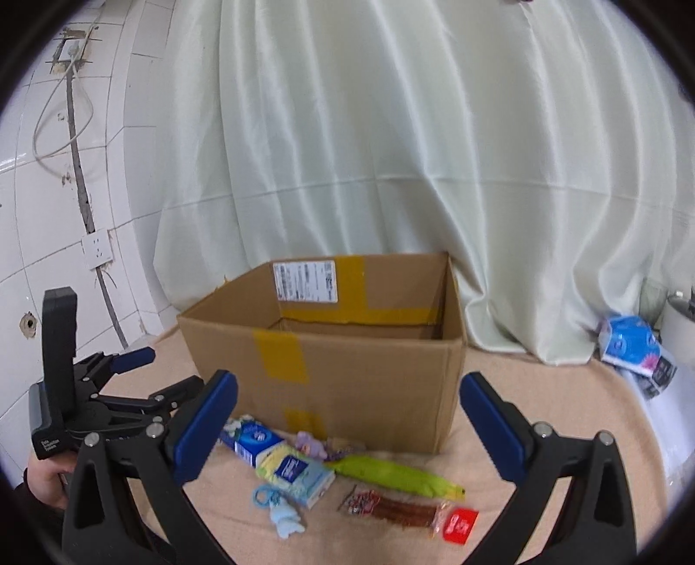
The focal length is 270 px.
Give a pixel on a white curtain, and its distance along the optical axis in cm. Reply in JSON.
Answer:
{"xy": [391, 152], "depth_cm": 33.4}

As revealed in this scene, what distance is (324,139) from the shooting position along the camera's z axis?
393 mm

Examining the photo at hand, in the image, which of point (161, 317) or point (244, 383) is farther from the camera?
point (161, 317)

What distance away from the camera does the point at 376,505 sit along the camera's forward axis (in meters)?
0.20

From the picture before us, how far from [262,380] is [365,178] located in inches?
13.86

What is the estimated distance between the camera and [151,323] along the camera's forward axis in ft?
1.93

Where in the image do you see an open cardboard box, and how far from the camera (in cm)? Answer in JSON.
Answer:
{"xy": [369, 373], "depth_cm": 22.0}

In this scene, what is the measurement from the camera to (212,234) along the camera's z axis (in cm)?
46.0

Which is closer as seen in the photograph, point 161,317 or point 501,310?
point 501,310

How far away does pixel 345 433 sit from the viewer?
0.27 m

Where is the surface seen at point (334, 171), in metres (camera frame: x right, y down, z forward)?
(-0.024, -0.211, 0.420)

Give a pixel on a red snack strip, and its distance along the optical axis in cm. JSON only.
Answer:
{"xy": [408, 512], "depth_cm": 18.7}

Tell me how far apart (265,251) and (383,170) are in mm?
267

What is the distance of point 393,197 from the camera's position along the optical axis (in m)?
0.38

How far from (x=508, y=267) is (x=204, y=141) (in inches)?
22.11

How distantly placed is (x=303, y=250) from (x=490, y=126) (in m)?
0.38

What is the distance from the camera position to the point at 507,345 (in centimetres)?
38.9

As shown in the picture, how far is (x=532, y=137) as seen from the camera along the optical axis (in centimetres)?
24.9

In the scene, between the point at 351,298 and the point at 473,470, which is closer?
the point at 473,470

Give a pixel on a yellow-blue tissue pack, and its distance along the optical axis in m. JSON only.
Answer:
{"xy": [300, 473], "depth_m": 0.228}

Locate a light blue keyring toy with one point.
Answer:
[282, 517]

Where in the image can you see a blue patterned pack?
(629,345)

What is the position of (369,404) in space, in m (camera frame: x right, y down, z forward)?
(0.020, 0.104, 0.238)
